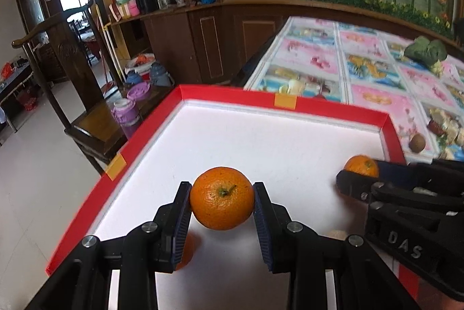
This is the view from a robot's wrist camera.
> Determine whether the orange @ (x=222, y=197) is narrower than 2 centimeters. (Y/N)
N.
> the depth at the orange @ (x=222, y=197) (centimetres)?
10.1
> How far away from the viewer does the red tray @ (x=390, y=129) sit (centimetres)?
17.0
